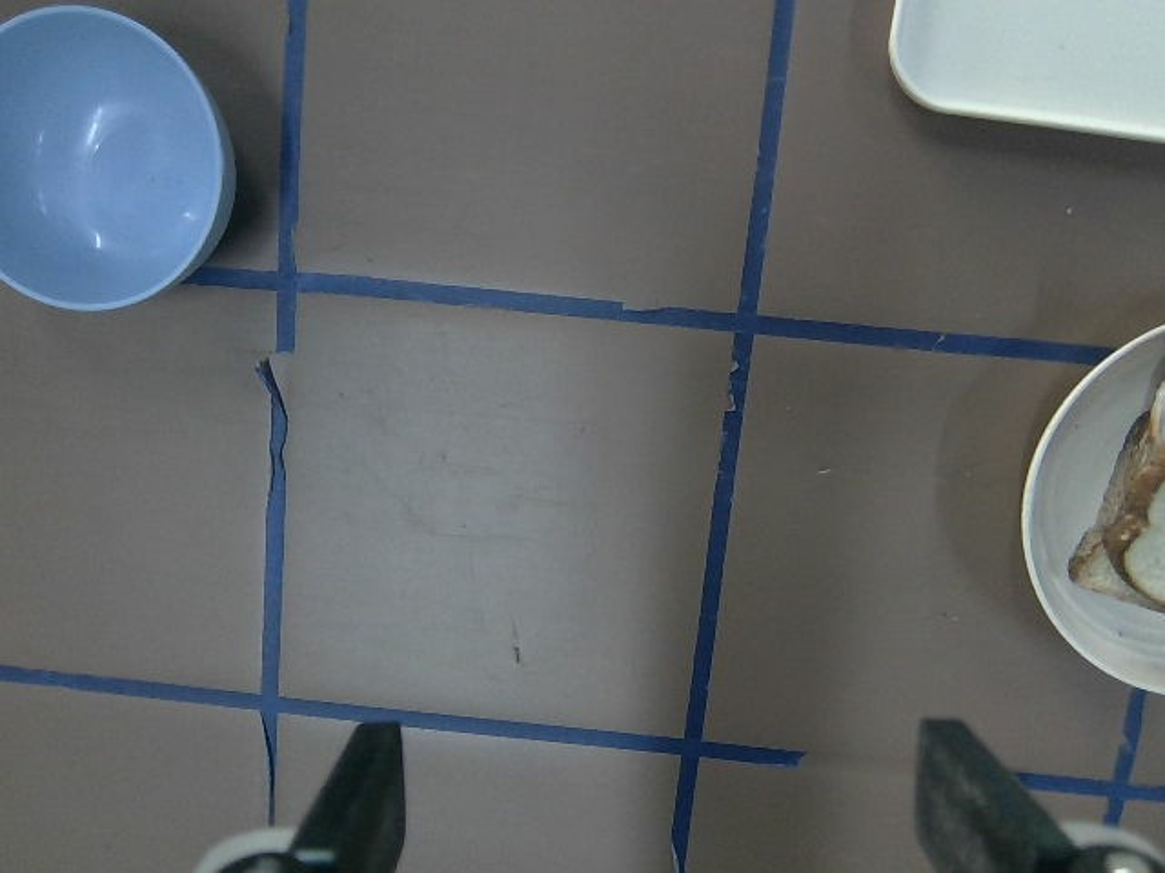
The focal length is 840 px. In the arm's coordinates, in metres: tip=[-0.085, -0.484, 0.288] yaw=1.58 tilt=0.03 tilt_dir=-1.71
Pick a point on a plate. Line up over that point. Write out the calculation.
Plate: pixel (1065, 528)
Where the gripper would land: (628, 487)
Gap right in the image ≈ 0.229 m
Gap up in the image ≈ -0.024 m
Image right, in the arm's axes = (cos(yaw), sin(yaw)) = (cos(1.58), sin(1.58)) = (-0.009, 1.000)
Image up, in the arm's axes = (-sin(yaw), cos(yaw)) = (-1.000, -0.009)
Move = gap right · image right + gap up · image up = 0.229 · (-0.009, 1.000) + (-0.024) · (-1.000, -0.009) = (0.022, 0.229) m
Goal = tip + move = (-0.085, -0.484) + (0.022, 0.229) = (-0.063, -0.255) m
Distance to move = √(0.022² + 0.229²) = 0.230 m
Lined up to begin with (within 0.02 m)? 0.230 ≥ 0.02, so no
